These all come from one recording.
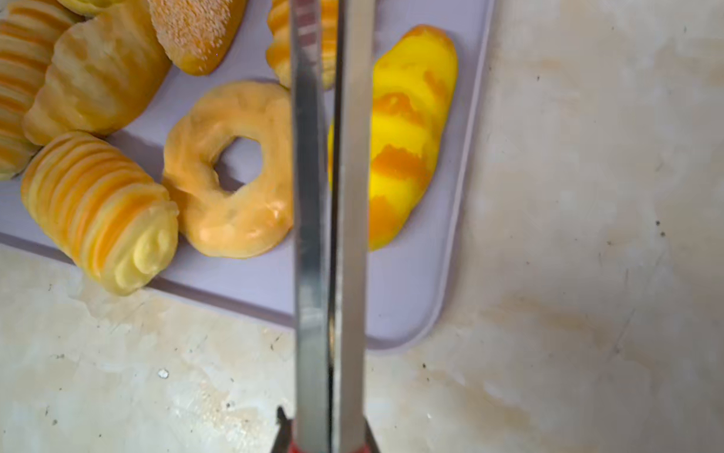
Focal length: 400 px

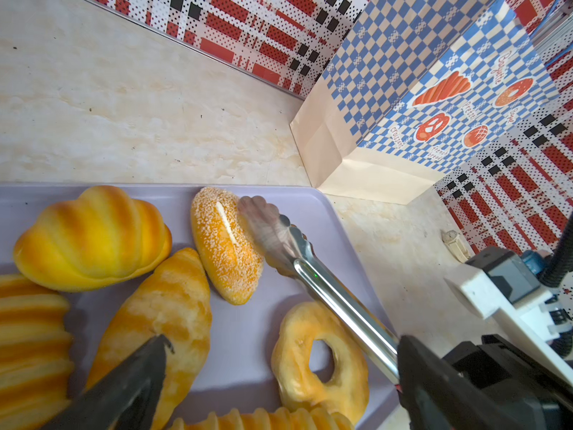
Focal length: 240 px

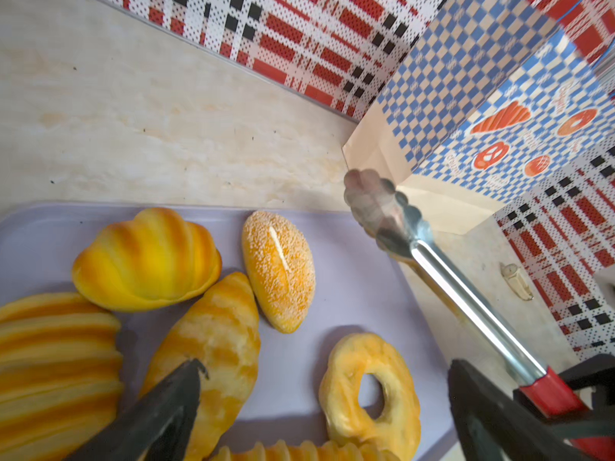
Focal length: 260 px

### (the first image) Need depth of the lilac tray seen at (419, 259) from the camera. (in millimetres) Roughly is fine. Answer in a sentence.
It's 220 mm away.

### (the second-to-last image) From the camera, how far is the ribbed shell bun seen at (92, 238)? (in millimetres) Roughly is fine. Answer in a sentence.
Its depth is about 150 mm.

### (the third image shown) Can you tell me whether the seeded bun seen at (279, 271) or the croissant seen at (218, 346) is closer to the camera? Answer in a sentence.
The croissant is in front.

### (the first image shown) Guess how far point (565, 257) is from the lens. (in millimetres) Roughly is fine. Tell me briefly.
Close to 211 mm.

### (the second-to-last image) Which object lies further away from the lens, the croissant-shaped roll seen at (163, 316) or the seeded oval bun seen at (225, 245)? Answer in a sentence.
It would be the seeded oval bun.

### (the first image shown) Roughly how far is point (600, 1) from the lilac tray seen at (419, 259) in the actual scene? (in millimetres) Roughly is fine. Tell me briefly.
Estimated: 173 mm.

